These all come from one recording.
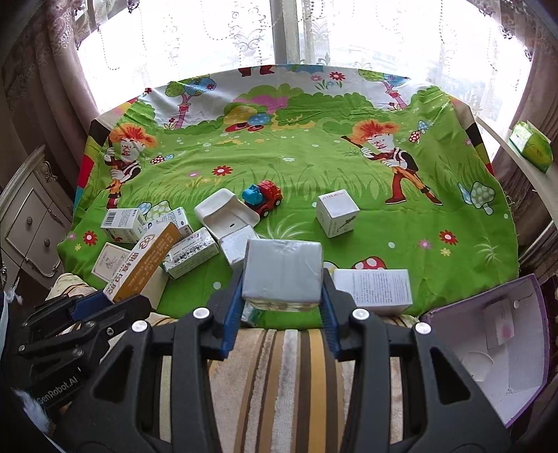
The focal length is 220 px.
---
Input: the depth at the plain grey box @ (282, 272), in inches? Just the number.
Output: 4.2
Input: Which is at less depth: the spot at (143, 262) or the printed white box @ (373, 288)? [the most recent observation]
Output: spot at (143, 262)
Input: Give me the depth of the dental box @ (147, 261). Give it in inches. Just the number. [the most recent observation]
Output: 6.4
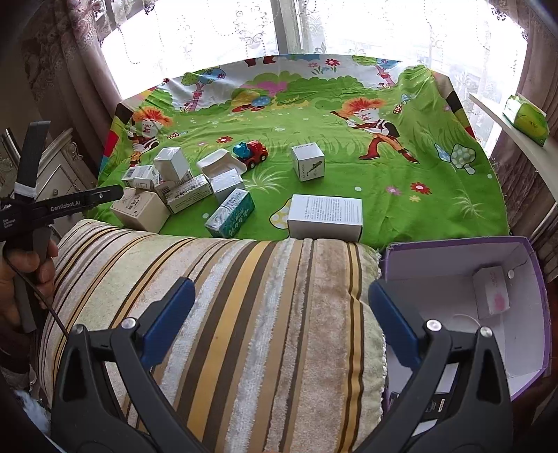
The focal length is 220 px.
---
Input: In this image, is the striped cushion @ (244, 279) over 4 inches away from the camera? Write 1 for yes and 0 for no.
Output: 1
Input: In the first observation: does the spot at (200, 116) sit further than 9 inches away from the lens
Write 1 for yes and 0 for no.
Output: 1
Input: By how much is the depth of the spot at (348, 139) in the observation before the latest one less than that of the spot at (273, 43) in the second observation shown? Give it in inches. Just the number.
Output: 5.0
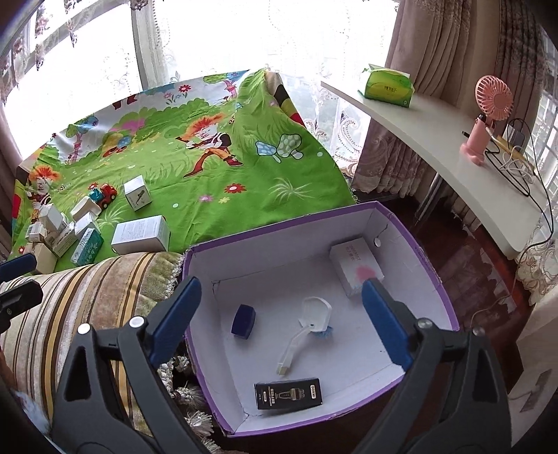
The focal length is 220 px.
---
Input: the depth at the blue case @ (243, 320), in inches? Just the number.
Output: 11.2
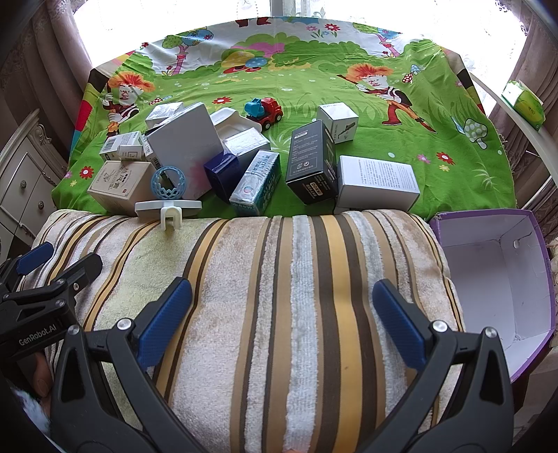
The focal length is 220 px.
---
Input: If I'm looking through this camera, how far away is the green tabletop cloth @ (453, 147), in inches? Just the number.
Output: 10.7
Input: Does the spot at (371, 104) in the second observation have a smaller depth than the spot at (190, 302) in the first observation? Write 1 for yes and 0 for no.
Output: 0
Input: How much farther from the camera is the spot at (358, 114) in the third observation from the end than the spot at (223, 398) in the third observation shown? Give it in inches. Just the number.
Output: 11.1
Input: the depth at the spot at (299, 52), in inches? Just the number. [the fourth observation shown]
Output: 17.4
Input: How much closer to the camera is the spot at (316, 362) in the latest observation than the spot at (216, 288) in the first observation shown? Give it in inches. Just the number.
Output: 6.6
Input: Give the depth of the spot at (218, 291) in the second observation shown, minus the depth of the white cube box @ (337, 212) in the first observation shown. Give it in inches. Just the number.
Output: -4.2
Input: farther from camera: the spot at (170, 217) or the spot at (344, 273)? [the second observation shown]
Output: spot at (170, 217)
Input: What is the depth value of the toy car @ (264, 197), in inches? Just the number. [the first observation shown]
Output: 11.9
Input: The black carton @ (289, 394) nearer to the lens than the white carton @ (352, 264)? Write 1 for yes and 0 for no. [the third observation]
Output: 1
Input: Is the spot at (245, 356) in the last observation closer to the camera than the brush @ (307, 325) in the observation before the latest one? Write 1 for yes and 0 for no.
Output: 1
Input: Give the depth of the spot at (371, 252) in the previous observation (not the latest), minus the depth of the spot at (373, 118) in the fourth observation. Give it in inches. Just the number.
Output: 1.8
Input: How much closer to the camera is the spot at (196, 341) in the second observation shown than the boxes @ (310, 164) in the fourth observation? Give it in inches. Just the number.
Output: 3.2
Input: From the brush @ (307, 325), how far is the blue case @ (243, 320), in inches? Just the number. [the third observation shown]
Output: 3.8
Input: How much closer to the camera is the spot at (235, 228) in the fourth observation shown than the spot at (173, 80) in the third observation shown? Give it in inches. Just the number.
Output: 17.0
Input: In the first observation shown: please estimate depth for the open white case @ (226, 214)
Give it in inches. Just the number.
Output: 12.0
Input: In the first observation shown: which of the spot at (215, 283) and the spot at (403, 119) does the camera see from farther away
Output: spot at (403, 119)
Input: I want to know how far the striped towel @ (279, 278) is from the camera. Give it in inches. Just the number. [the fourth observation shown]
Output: 4.1
